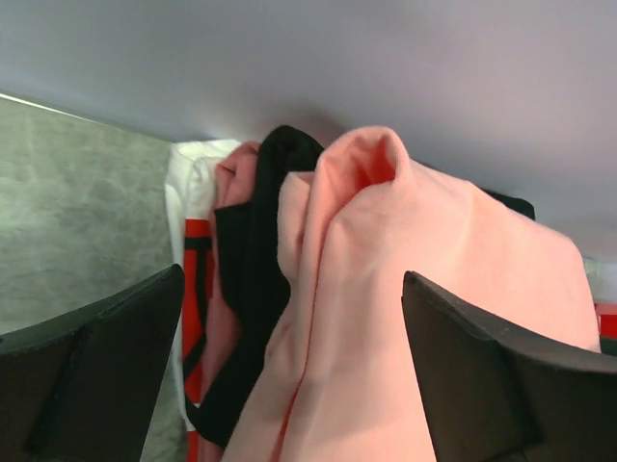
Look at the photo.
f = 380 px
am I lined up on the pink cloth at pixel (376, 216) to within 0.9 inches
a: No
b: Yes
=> a
